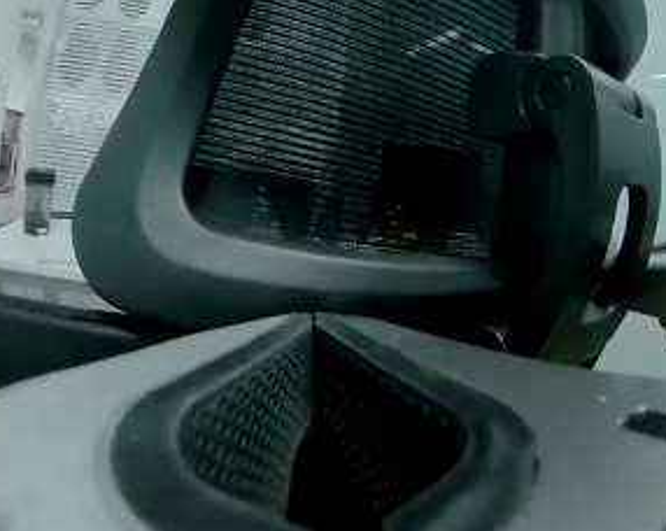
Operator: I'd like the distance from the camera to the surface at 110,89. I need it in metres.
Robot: 1.137
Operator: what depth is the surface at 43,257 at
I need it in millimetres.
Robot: 765
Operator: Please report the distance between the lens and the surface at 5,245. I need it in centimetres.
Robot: 74.8
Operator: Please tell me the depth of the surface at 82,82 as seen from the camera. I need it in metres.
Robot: 1.084
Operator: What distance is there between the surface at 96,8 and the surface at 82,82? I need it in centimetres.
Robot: 33.2
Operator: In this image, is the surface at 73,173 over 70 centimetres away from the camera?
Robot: Yes
